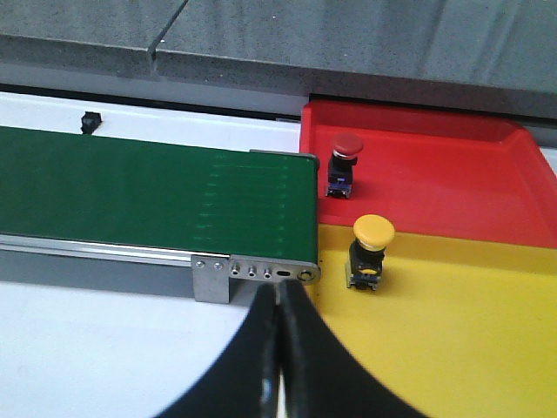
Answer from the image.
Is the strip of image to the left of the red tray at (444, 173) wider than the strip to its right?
Yes
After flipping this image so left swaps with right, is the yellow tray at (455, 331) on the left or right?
Left
